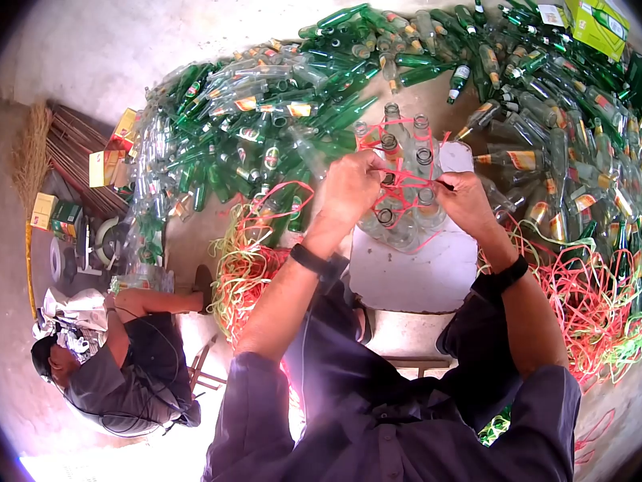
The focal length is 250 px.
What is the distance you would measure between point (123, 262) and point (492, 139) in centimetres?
260.4

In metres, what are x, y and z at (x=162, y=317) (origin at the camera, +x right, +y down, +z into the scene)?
(-0.663, 0.316, 0.846)

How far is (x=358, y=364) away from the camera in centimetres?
41.8

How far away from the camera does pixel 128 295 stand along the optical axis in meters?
0.748

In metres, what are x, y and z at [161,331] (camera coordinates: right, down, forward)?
(-0.628, 0.352, 0.775)

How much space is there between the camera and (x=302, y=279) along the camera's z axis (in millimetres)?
312

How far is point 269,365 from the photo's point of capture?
0.967 feet

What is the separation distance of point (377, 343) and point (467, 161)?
64.8 centimetres

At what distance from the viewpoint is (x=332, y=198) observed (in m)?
0.321

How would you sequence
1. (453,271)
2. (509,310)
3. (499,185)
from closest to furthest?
(509,310) → (453,271) → (499,185)

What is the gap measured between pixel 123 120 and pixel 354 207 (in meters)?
2.091

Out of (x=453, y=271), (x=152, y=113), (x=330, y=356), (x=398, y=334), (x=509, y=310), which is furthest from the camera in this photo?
(x=152, y=113)

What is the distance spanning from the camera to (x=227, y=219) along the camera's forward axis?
119.1 cm

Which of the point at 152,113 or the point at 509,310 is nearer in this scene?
the point at 509,310

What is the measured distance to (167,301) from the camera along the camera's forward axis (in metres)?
0.928

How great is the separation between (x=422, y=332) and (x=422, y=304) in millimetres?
261

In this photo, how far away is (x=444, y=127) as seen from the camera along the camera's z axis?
2.605 feet

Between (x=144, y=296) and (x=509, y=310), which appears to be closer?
(x=509, y=310)

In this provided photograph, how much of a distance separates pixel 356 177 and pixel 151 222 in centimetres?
169.1

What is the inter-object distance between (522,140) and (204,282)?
4.909 feet

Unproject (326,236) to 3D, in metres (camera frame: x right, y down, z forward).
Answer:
(0.007, -0.006, 0.310)

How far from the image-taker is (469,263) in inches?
20.45

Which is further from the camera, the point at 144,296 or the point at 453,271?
the point at 144,296
